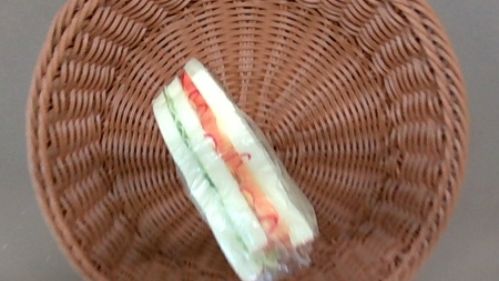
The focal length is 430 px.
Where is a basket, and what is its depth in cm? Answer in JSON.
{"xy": [384, 76], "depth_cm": 31.0}
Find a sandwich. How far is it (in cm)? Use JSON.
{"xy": [230, 177], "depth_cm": 24.6}
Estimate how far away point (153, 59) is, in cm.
30.9
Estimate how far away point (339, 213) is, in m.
0.343
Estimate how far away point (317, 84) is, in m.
0.312
